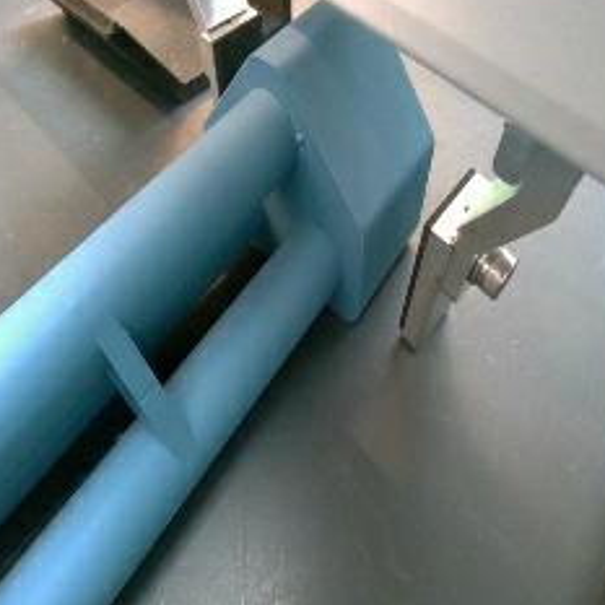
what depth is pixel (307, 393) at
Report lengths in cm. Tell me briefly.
Close to 12 centimetres.
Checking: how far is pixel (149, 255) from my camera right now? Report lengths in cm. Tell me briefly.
About 8 centimetres.
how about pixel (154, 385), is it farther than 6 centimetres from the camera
Yes
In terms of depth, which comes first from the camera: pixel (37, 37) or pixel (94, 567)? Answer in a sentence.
It looks like pixel (94, 567) is nearer.
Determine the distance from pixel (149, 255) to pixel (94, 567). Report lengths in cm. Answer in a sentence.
It's about 5 centimetres.
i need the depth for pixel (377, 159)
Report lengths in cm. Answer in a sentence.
It's 11 centimetres away.
